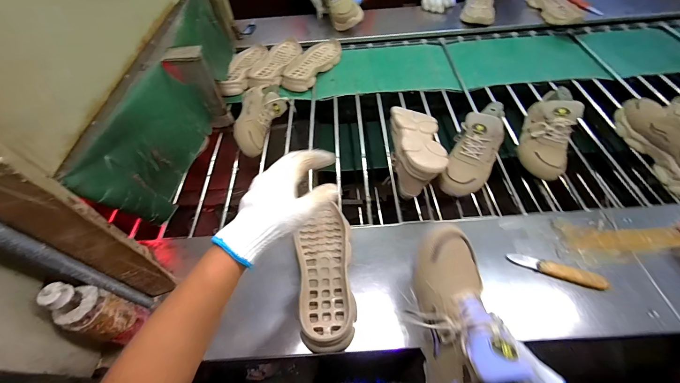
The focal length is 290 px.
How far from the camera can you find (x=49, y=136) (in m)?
0.430

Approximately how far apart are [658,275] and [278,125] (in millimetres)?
923

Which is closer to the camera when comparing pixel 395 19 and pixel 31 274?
pixel 31 274

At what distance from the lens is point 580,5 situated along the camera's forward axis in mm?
1102

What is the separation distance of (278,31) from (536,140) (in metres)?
1.216

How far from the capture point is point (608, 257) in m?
0.548

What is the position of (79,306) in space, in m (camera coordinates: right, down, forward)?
(-0.374, 0.165, 0.409)

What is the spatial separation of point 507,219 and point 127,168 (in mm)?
797

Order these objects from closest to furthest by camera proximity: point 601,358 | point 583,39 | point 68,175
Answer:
point 68,175, point 601,358, point 583,39

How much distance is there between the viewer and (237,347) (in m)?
0.992

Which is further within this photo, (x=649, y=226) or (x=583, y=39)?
(x=583, y=39)

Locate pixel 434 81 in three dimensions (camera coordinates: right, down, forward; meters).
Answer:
(0.318, -0.370, 0.965)

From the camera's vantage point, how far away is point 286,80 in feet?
3.098

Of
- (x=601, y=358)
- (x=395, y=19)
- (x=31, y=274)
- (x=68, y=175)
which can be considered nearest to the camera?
(x=31, y=274)

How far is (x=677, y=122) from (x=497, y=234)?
0.509m

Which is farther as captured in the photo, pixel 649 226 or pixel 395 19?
pixel 395 19

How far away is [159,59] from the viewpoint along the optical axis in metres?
0.700

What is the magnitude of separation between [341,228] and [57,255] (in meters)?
0.437

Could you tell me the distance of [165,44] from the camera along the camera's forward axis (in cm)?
74.3

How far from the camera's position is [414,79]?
38.92 inches

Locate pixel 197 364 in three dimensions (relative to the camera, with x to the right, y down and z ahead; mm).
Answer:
(-160, 194, 320)

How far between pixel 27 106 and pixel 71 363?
389 millimetres

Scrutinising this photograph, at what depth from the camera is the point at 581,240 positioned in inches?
22.39
